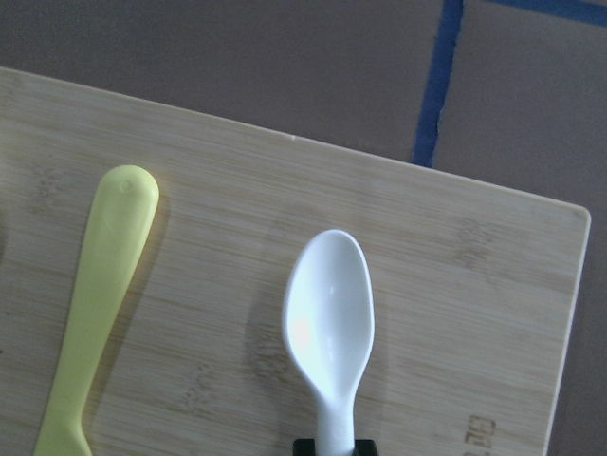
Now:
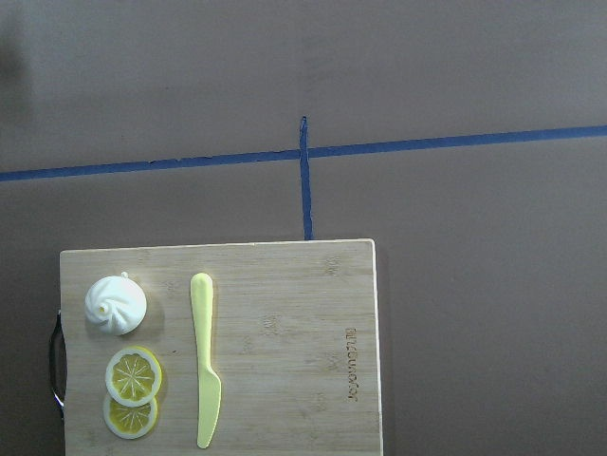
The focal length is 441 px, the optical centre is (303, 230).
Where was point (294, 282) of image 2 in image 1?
[369, 260]
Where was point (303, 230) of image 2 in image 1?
[411, 150]
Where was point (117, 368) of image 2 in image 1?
out of view
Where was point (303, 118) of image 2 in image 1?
out of view
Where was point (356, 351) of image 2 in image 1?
out of view
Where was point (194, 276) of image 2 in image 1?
[115, 171]
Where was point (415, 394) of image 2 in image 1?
out of view
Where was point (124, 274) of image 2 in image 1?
out of view
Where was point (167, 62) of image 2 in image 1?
out of view
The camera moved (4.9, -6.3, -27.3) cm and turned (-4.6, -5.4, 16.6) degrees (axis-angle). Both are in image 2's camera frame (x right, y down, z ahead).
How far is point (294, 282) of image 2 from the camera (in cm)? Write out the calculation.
Same point in image 1: (369, 260)
Lens distortion: small
Corrected for the turn = (369, 260) rotated by (4.6, 5.4, -16.6) degrees = (412, 199)
Disparity in x = 412 - 294 = 118 px
Pixels from centre = 412 - 303 = 109 px
Depth = (focal length * move right - pixels from centre * move ahead) / disparity = (441 * 4.9 - 109 * (-27.3)) / 118 = (2160.9 - (-2975.7)) / 118 = 5136.6 / 118 = 43.5 cm
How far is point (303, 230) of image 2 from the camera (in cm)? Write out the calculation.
Same point in image 1: (411, 150)
Lens distortion: small
Corrected for the turn = (411, 150) rotated by (4.6, 5.4, -16.6) degrees = (424, 75)
Disparity in y = 75 - 230 = -155 px
Pixels from centre = 75 - 230 = -155 px
Depth = (focal length * move down - pixels from centre * move ahead) / disparity = (441 * (-6.3) - (-155) * (-27.3)) / (-155) = (-2778.3 - 4231.5) / (-155) = -7009.8 / (-155) = 45.2 cm
